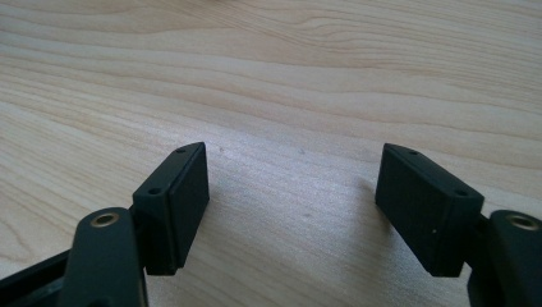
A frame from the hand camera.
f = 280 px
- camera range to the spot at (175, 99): 0.128 meters.
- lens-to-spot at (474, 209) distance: 0.062 meters.
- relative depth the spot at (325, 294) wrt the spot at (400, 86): -0.043 meters.
